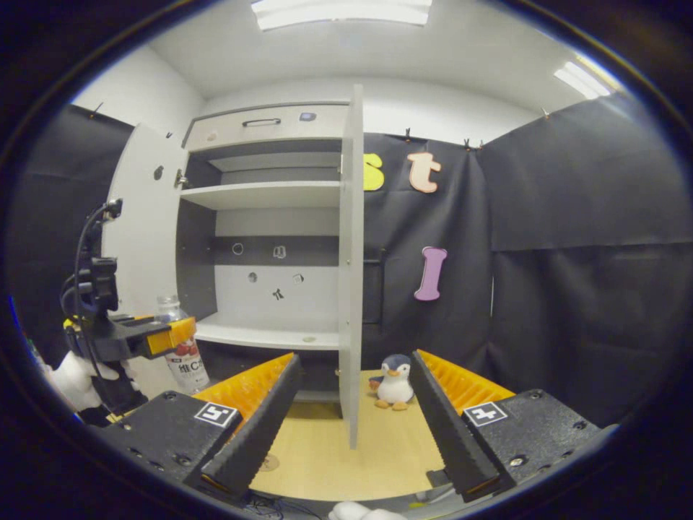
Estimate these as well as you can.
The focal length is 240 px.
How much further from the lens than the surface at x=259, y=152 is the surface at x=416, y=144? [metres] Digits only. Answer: 0.504
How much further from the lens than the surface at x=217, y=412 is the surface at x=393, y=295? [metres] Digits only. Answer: 1.010
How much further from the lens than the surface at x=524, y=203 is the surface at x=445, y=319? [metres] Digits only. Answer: 0.239
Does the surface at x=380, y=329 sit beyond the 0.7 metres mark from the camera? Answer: yes
